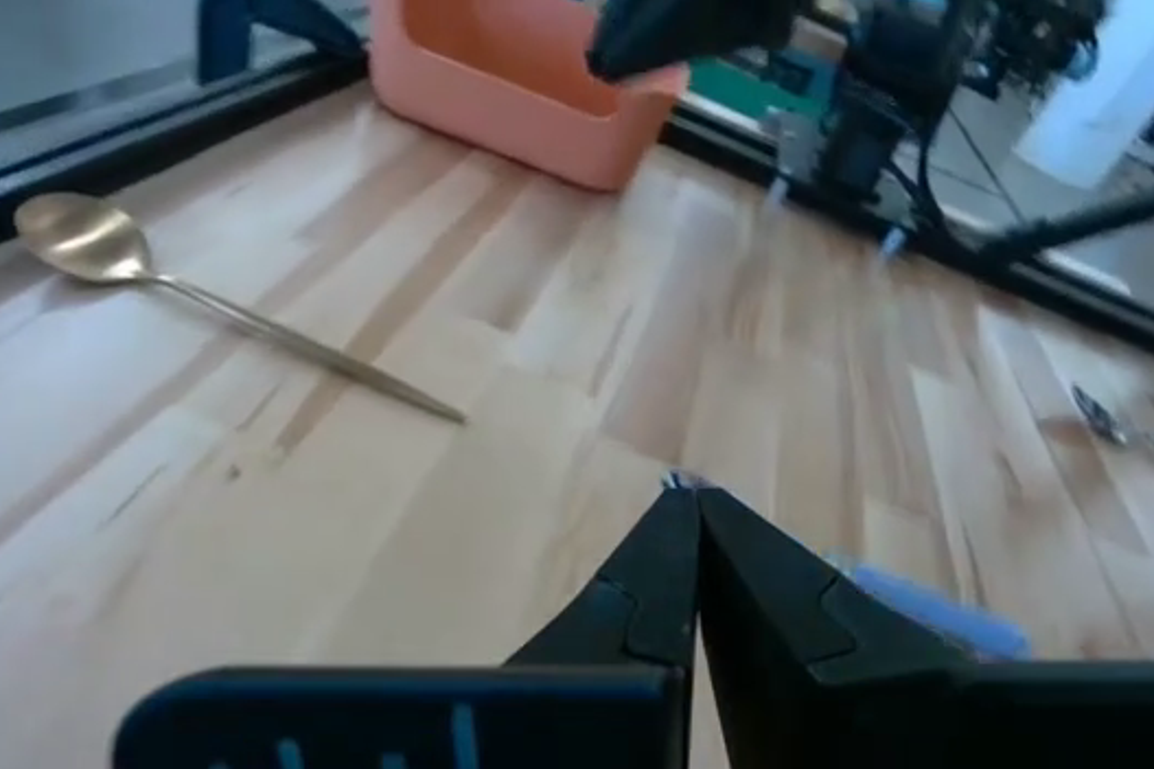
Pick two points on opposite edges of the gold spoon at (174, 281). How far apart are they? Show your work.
Physical size ≈ 17.6 cm
Edge pixels: (23, 206), (450, 420)
Apparent size = √((450 − 23)² + (420 − 206)²) = 478 px
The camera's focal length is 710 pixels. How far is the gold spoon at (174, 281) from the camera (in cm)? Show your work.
Depth = focal length × physical size ÷ apparent size = 710 × 17.6 ÷ 478 = 26.1 cm
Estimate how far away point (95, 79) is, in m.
2.053
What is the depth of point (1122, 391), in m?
0.539
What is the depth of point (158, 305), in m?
0.271
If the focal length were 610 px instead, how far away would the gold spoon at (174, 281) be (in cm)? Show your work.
Depth = focal length × physical size ÷ apparent size = 610 × 17.6 ÷ 478 = 22.5 cm
